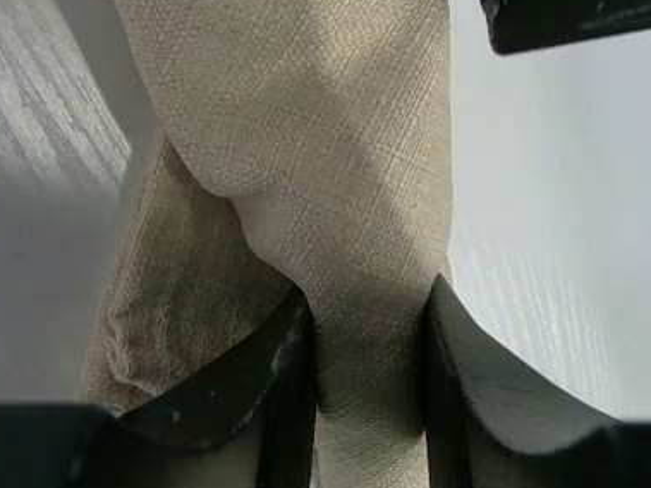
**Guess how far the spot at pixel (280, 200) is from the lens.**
About 11.5 centimetres from the camera.

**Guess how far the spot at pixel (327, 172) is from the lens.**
About 11.2 centimetres from the camera.

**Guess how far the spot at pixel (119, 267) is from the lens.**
About 12.4 centimetres from the camera.

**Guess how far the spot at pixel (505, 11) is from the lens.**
About 9.8 centimetres from the camera.

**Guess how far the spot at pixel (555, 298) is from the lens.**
About 23.2 centimetres from the camera.

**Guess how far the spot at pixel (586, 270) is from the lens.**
About 24.3 centimetres from the camera.

